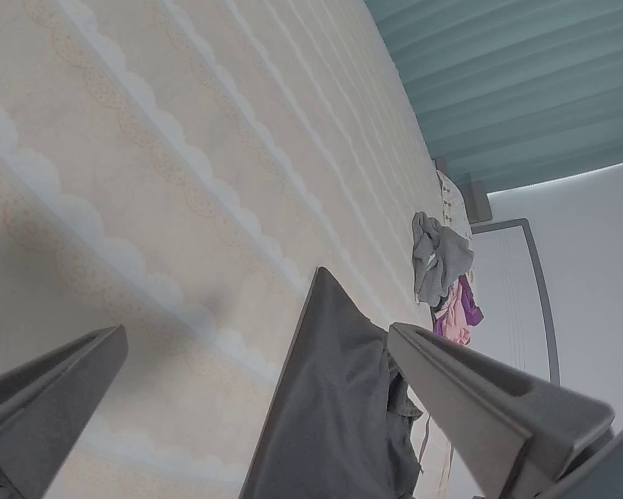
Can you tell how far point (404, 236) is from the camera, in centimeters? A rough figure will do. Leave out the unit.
59
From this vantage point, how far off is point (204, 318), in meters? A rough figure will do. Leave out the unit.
0.16
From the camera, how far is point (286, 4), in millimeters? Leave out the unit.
288
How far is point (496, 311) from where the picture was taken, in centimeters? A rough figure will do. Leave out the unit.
132
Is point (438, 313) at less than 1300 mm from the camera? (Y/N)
Y
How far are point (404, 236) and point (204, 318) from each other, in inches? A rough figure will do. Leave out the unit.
20
